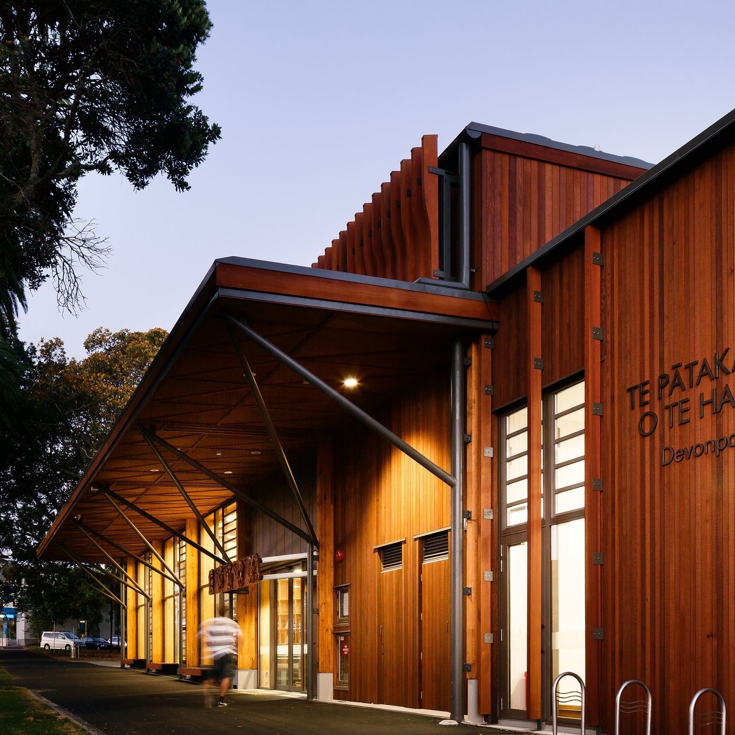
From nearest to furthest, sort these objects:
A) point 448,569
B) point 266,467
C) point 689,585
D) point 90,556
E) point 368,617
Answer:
point 689,585 < point 448,569 < point 368,617 < point 266,467 < point 90,556

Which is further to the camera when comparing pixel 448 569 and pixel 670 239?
pixel 448 569

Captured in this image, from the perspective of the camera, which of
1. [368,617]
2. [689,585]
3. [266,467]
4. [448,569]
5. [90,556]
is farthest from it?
[90,556]

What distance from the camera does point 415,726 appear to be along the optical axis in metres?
12.4

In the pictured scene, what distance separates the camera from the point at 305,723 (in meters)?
13.2

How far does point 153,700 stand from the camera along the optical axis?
18527mm

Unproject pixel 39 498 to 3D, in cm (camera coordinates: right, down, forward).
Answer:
(-1461, 585, 4641)

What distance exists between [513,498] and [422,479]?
98.0 inches

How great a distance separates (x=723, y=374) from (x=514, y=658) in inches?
200

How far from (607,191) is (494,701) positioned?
7207 millimetres

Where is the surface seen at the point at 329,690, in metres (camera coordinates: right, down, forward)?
(-0.67, 5.73, 18.57)

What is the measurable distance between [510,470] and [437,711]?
3.63 m

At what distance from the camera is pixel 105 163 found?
1866 cm

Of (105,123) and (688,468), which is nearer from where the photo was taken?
(688,468)

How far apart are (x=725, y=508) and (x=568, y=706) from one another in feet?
11.8

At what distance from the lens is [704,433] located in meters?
9.09

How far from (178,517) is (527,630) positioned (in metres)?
22.1

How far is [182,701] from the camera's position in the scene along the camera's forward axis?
18.2 m

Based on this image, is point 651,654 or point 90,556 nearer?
point 651,654

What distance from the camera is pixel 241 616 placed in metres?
25.5

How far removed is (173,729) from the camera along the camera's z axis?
12.7 metres

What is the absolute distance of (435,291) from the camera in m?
13.0

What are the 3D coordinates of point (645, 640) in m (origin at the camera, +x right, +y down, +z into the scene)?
(2.52, 2.47, 9.54)
